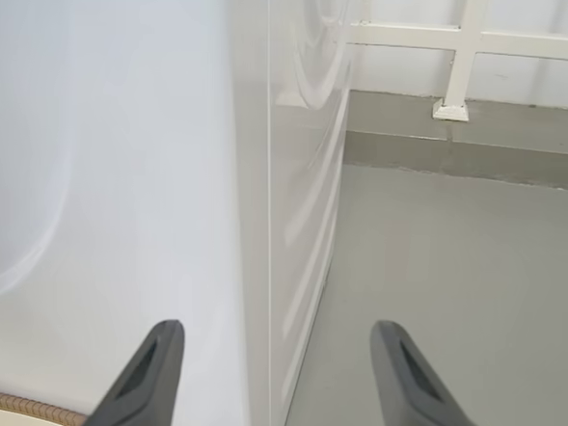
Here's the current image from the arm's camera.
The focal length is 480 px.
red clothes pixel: Can't see any red clothes
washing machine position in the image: (147, 153)
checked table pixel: Not in frame
